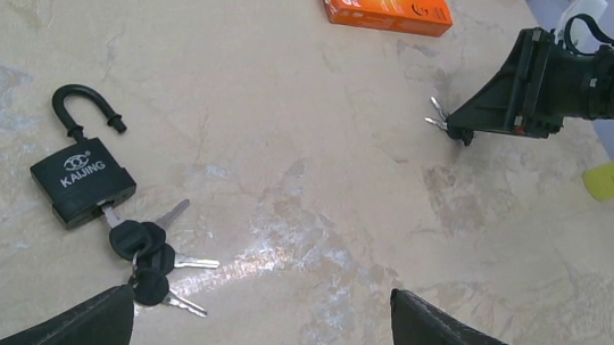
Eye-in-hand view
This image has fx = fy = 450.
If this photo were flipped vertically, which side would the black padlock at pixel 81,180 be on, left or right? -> left
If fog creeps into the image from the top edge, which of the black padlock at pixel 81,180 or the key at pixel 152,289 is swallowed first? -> the black padlock
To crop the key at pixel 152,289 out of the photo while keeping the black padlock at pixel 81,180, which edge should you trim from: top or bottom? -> bottom
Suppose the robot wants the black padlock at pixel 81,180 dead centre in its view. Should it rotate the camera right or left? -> left
